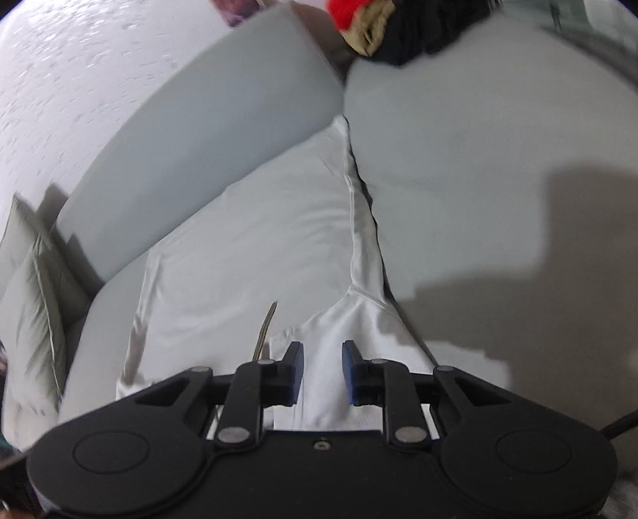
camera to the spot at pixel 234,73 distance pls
0.436 meters
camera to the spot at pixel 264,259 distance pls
0.346 meters
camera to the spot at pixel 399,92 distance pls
0.304 meters
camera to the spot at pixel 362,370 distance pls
0.095 meters
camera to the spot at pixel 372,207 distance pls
0.303 meters
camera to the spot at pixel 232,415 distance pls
0.061 meters
